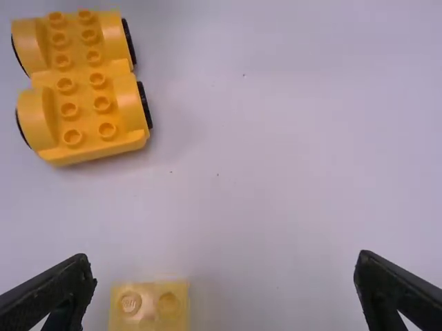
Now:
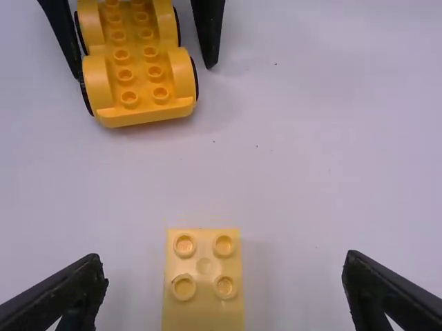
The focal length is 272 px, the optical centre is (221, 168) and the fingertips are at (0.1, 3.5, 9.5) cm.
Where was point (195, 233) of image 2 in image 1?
[139, 290]
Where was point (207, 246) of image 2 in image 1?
[151, 303]
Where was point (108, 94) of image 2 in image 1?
[48, 135]
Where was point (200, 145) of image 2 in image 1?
[157, 178]
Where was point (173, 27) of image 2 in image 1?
[122, 46]
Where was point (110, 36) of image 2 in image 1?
[53, 61]
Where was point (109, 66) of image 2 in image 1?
[51, 99]
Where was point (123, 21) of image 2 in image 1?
[68, 40]
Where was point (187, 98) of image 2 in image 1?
[137, 132]
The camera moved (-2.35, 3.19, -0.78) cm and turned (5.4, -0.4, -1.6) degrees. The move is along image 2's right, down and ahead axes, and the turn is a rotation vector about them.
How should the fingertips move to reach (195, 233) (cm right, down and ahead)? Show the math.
Same point in image 1: (139, 290)
Lens distortion: small
With the camera's turn undone = (139, 290) rotated by (-5.4, 0.4, 1.6) degrees = (133, 319)
Parallax in y = 319 − 233 = 86 px
Pixels from centre = 319 − 168 = 151 px
Depth = (focal length × move down − pixels from centre × move ahead) / parallax = (272 × 3.19 − 151 × (-0.78)) / 86 = (867.68 − (-117.78)) / 86 = 985.46 / 86 = 11.5 cm
Right of the camera = (x − centre x) × depth / focal length = (195 − 221) × 11.5 / 272 = -1.1 cm
Down from the camera = (y − centre y) × depth / focal length = (233 − 168) × 11.5 / 272 = 2.7 cm
From the fingertips = (right, down, depth) − fingertips = (-1.1, 2.7, 11.5) − (0.1, 3.5, 9.5) = (-1.2, -0.8, 2.0) cm
Between the fingers? no
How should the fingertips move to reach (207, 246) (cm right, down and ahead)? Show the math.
Same point in image 1: (151, 303)
Lens distortion: small
With the camera's turn undone = (151, 303) rotated by (-5.4, 0.4, 1.6) degrees = (145, 334)
Parallax in y = 334 − 246 = 88 px
Pixels from centre = 334 − 168 = 166 px
Depth = (focal length × move down − pixels from centre × move ahead) / parallax = (272 × 3.19 − 166 × (-0.78)) / 88 = (867.68 − (-129.48)) / 88 = 997.16 / 88 = 11.3 cm
Right of the camera = (x − centre x) × depth / focal length = (207 − 221) × 11.3 / 272 = -0.6 cm
Down from the camera = (y − centre y) × depth / focal length = (246 − 168) × 11.3 / 272 = 3.2 cm
From the fingertips = (right, down, depth) − fingertips = (-0.6, 3.2, 11.3) − (0.1, 3.5, 9.5) = (-0.7, -0.3, 1.8) cm
Between the fingers? no
